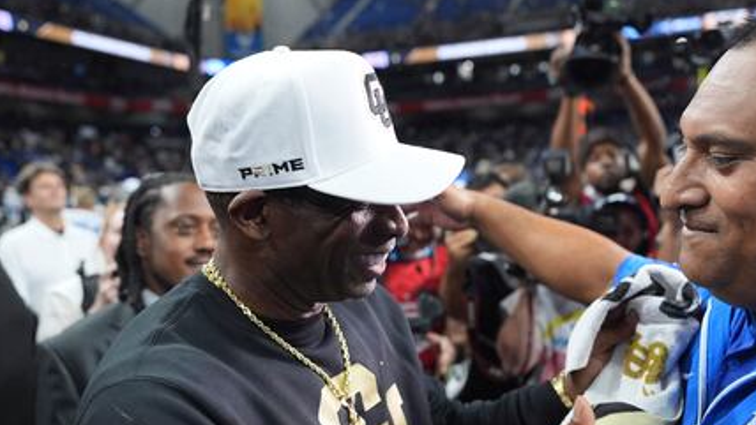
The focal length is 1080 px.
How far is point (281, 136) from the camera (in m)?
0.972
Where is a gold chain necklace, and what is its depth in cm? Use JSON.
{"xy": [309, 364], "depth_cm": 105.9}
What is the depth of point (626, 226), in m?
1.946
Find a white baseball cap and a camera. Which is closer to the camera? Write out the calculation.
White baseball cap: at (308, 131), depth ≈ 97.8 cm
Camera: at (597, 41), depth ≈ 219.1 cm
Compare the depths: 97.8 < 219.1
Answer: white baseball cap
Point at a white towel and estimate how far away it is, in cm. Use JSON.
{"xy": [645, 357], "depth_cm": 109.6}
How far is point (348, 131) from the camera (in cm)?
100.5
